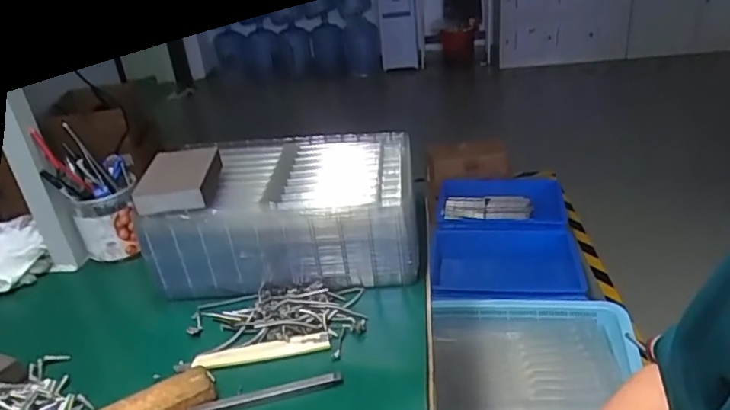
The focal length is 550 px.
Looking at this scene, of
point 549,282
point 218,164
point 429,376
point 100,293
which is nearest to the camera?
point 429,376

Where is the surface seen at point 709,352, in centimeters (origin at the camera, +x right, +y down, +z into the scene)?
(16.7, 7.2, 26.8)

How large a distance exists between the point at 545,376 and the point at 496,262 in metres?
0.811

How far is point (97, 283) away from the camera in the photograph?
0.656 meters

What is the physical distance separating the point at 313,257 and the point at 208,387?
6.30 inches

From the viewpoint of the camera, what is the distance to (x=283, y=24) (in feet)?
7.892

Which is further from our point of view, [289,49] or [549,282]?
[289,49]

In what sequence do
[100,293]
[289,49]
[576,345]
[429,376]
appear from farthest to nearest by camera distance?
[289,49]
[576,345]
[100,293]
[429,376]

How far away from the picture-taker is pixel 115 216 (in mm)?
618

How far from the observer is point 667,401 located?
0.319 meters

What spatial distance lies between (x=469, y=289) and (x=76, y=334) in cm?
97.0

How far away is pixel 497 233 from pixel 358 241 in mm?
1146

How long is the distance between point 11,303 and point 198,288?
0.782 ft

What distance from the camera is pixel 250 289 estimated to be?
22.48 inches

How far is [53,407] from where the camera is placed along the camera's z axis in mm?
454

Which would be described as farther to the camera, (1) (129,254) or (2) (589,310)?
(2) (589,310)

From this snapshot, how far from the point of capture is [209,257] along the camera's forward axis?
1.795 ft

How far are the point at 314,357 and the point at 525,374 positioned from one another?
1.385 feet

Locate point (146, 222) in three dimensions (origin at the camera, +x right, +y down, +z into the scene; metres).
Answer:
(-0.210, 0.017, 0.532)

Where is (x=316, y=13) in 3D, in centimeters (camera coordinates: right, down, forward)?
(-20.0, -79.3, 228.5)

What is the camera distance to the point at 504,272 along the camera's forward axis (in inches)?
61.60

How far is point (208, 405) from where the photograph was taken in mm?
445

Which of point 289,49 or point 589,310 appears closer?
point 589,310
